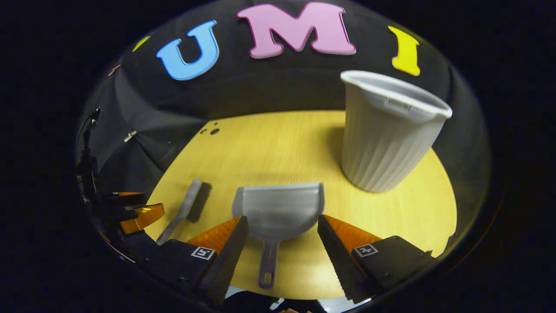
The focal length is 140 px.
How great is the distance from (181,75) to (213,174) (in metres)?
0.469

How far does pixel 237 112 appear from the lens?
23.09 inches

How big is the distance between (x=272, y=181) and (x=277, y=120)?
0.334 metres

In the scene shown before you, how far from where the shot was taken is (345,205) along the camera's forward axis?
258mm

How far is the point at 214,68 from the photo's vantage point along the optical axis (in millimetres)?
350

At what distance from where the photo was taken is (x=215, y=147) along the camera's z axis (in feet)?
1.652

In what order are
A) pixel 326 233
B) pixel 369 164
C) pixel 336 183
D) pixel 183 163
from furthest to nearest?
pixel 183 163
pixel 336 183
pixel 369 164
pixel 326 233

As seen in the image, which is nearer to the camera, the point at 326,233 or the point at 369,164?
the point at 326,233

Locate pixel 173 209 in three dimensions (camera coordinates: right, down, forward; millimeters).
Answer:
(-337, 178, 321)

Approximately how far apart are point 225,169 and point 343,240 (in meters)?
0.391

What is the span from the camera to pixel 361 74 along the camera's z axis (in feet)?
0.646

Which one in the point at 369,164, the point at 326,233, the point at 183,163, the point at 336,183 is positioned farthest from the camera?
the point at 183,163

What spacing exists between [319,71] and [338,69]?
6.8 centimetres

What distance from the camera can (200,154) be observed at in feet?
1.604

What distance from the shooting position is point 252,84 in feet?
1.435

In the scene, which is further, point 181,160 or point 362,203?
point 181,160

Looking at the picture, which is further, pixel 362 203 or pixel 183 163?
pixel 183 163

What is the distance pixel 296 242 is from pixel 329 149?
0.300 metres

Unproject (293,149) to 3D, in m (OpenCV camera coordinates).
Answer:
(0.044, -0.037, 0.420)

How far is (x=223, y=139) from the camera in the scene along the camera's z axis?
0.533m

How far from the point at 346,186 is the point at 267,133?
0.341 metres

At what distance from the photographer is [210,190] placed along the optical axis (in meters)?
0.357

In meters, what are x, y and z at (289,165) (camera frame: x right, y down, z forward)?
(0.028, 0.017, 0.375)
